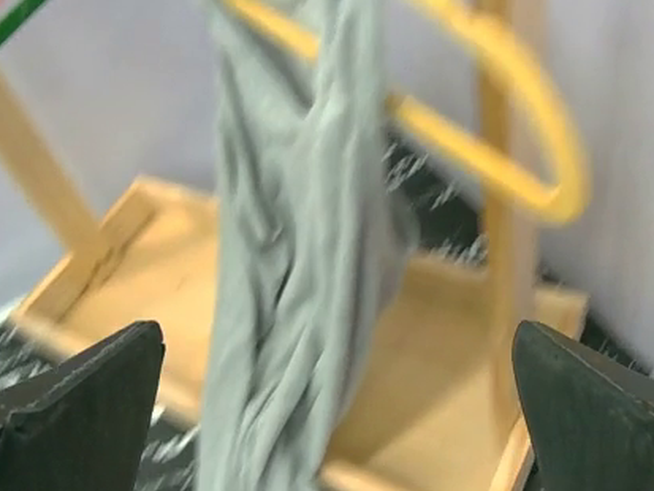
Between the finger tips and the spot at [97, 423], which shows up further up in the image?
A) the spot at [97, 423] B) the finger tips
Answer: B
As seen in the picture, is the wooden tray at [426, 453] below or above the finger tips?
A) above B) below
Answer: B
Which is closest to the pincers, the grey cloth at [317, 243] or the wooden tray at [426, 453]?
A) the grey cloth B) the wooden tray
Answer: A
